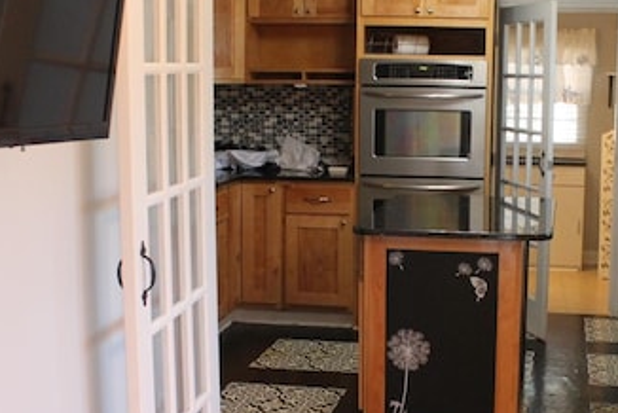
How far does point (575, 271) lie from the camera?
769cm

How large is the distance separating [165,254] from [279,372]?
263 cm

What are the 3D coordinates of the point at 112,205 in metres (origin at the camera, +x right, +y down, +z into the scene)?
(-0.50, 0.00, 2.59)

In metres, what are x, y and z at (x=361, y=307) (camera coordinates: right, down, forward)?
(0.21, 0.41, 3.97)

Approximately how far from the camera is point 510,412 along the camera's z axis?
3816 millimetres

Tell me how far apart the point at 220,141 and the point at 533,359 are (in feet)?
8.32

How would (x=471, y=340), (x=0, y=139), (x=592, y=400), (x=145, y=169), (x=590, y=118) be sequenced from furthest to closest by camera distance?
1. (x=590, y=118)
2. (x=592, y=400)
3. (x=471, y=340)
4. (x=145, y=169)
5. (x=0, y=139)

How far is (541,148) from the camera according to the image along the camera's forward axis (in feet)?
18.4

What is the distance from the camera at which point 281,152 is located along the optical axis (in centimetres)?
626

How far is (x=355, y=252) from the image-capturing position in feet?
19.1

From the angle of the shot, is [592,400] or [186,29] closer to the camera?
[186,29]

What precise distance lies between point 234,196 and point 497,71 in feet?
5.72

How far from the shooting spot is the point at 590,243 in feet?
26.1

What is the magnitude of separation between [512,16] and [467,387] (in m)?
2.65

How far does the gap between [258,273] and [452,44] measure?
1.84 meters

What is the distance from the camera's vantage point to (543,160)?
557 cm

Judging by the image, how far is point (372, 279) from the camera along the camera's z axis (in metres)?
3.86

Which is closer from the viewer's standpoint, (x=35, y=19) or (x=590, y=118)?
(x=35, y=19)

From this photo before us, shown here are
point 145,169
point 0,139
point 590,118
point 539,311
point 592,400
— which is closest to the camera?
point 0,139

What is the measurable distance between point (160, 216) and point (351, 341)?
3246mm

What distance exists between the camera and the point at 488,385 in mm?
3816

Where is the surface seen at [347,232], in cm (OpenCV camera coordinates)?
(23, 15, 587)

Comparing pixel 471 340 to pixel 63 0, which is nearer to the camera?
pixel 63 0
